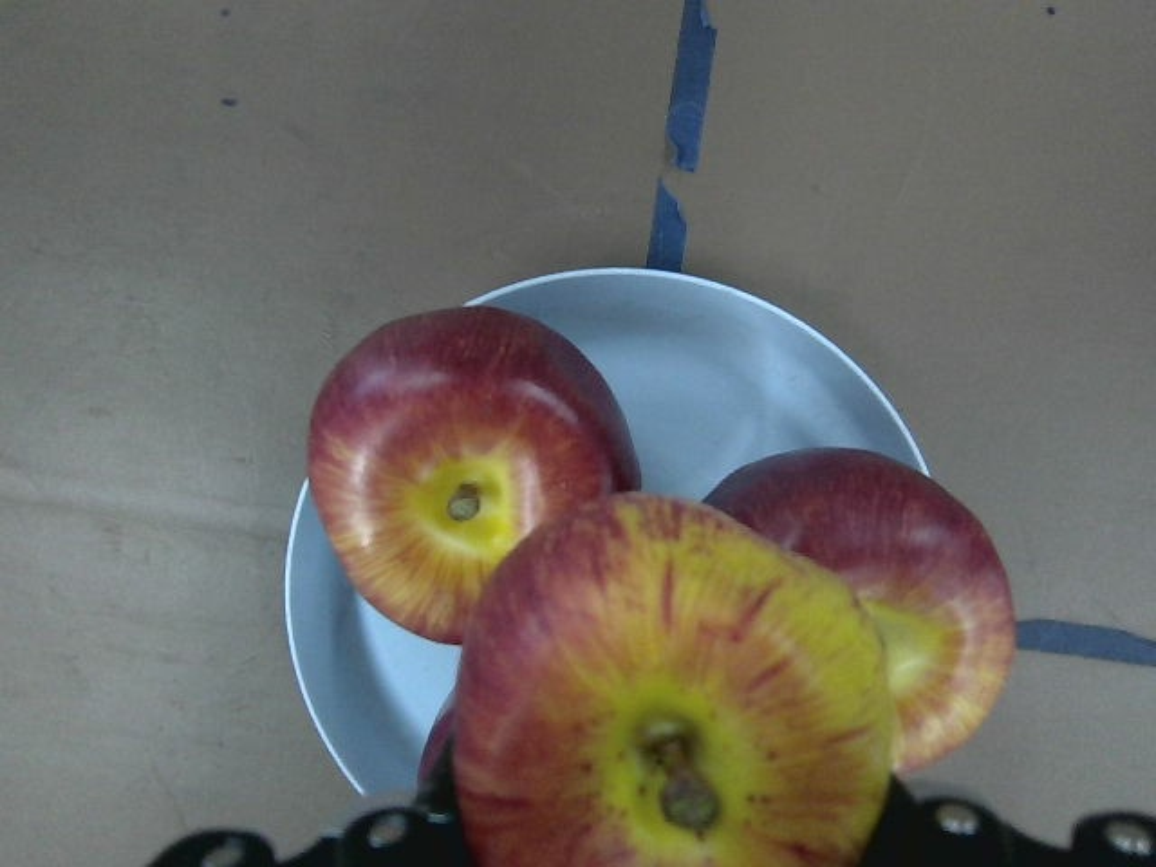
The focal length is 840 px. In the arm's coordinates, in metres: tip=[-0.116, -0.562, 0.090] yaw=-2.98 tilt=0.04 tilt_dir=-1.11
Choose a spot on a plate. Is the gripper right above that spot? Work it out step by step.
Plate: at (719, 378)
Where the gripper would land: (627, 607)
Offset right in the image: about 0.026 m
Offset up in the image: about 0.068 m
Image right, in the arm's axes = (cos(yaw), sin(yaw)) = (cos(-2.98), sin(-2.98)) = (-0.987, -0.161)
Image up, in the arm's axes = (-sin(yaw), cos(yaw)) = (0.161, -0.987)
Move = offset right * image right + offset up * image up = 0.026 * (-0.987, -0.161) + 0.068 * (0.161, -0.987) = (-0.015, -0.071) m
Target = tip + move = (-0.116, -0.562) + (-0.015, -0.071) = (-0.131, -0.633) m
Length of the move = sqrt((-0.015)^2 + (-0.071)^2) = 0.073 m
Lined up (within 0.02 m)? 0.073 >= 0.02, so no
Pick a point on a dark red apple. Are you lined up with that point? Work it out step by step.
Dark red apple: at (463, 425)
Where the gripper would land: (627, 607)
Offset right in the image: about -0.036 m
Offset up in the image: about 0.060 m
Image right, in the arm's axes = (cos(yaw), sin(yaw)) = (cos(-2.98), sin(-2.98)) = (-0.987, -0.161)
Image up, in the arm's axes = (-sin(yaw), cos(yaw)) = (0.161, -0.987)
Move = offset right * image right + offset up * image up = -0.036 * (-0.987, -0.161) + 0.060 * (0.161, -0.987) = (0.045, -0.053) m
Target = tip + move = (-0.116, -0.562) + (0.045, -0.053) = (-0.071, -0.615) m
Length of the move = sqrt(0.045^2 + (-0.053)^2) = 0.070 m
Lined up (within 0.02 m)? 0.070 >= 0.02, so no
